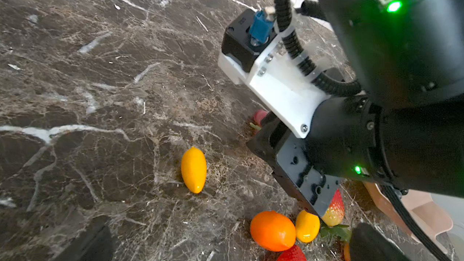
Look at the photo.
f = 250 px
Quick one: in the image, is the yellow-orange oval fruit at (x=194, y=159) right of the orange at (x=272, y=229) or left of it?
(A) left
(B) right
(A)
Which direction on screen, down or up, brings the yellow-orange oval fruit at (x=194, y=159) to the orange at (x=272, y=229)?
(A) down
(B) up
(A)
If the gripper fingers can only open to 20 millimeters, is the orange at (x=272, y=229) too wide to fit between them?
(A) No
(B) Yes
(B)
